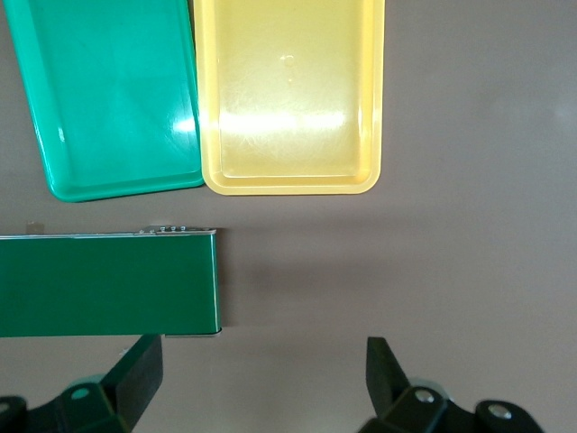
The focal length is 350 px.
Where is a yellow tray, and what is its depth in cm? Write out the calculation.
Position in the image: (291, 68)
Endpoints: (198, 97), (381, 97)
Apparent size = 381 - 198 = 183 px
True size ≈ 26.5 cm
Distance from the camera = focal length * true size / apparent size = 350 * 26.5 / 183 = 50.7 cm
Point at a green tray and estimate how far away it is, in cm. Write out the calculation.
Position in the image: (106, 65)
Endpoints: (29, 102), (194, 83)
Apparent size = sqrt((194 - 29)^2 + (102 - 83)^2) = 166 px
True size ≈ 24.1 cm
Distance from the camera = focal length * true size / apparent size = 350 * 24.1 / 166 = 50.8 cm
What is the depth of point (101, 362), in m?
0.60
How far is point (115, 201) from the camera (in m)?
0.55
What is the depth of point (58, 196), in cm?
52.7
